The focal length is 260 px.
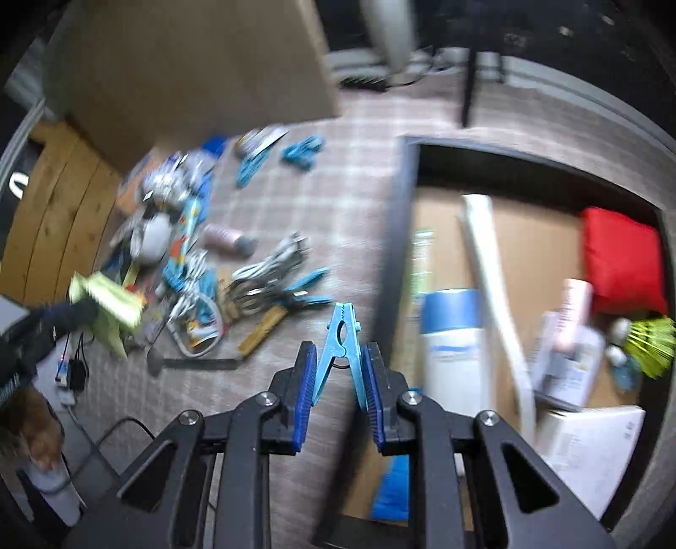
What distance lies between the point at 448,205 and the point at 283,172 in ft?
0.571

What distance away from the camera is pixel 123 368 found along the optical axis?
268mm

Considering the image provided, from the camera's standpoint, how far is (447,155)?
0.587ft

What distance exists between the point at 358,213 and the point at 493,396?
18.8 centimetres

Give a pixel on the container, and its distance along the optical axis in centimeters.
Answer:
(402, 203), 16.8 centimeters

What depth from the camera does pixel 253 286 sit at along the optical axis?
0.723 feet

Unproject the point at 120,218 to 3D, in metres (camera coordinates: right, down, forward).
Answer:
(-0.345, -0.099, 0.292)

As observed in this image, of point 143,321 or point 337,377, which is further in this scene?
point 143,321

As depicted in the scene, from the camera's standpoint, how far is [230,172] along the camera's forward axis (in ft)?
0.951

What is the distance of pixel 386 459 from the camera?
0.164 metres

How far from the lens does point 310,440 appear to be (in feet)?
0.601

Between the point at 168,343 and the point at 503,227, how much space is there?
360 mm

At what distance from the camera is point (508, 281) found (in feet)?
0.570

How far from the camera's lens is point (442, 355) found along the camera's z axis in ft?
0.496

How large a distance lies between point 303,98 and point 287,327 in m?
0.255

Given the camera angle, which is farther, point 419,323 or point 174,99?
point 174,99

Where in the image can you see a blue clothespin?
(342, 338)

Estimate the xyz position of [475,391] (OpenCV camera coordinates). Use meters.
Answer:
(0.088, 0.071, 0.140)

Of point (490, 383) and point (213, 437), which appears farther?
point (490, 383)

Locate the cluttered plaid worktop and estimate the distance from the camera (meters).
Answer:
[351,190], 0.233 meters
